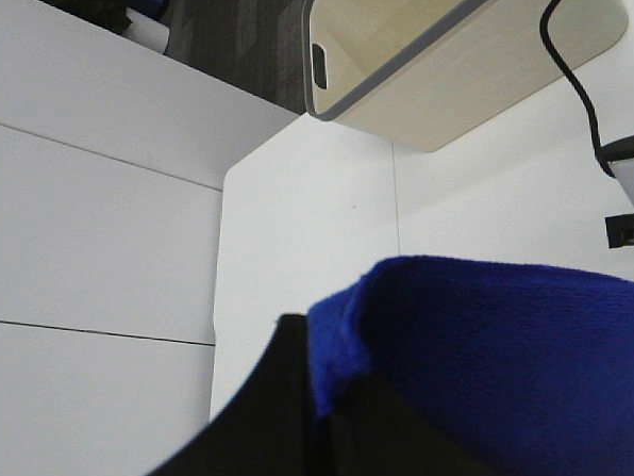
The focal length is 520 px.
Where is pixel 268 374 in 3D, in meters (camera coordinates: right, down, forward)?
(-0.008, 0.023, 0.090)

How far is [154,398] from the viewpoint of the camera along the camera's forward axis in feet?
3.63

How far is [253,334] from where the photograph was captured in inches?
43.29

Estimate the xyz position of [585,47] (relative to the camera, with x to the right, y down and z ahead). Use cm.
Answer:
(30.5, -21.7, 59.9)

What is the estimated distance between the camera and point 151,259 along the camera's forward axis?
46.88 inches

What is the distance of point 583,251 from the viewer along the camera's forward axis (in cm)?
59.0

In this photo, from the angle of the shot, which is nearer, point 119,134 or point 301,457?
point 301,457

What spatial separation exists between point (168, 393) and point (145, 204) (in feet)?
1.39

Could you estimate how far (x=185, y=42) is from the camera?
393.5 cm

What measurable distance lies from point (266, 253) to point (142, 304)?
0.29 metres

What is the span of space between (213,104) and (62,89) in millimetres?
409

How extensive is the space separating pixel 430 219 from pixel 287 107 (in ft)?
6.07

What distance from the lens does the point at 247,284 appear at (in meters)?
1.17

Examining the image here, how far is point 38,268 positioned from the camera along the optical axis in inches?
40.33

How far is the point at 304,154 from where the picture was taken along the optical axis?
43.24 inches

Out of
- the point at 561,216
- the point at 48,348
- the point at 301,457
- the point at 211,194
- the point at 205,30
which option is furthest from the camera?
the point at 205,30

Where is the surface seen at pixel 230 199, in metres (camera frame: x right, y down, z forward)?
(-0.223, -0.098, 1.339)

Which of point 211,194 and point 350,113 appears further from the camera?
point 211,194

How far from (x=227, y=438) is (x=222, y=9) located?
3787 millimetres

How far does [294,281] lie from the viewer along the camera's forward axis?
102.7 cm

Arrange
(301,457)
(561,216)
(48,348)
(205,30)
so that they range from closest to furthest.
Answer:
1. (301,457)
2. (561,216)
3. (48,348)
4. (205,30)

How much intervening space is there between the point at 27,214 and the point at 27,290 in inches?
5.99

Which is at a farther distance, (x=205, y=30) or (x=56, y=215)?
(x=205, y=30)
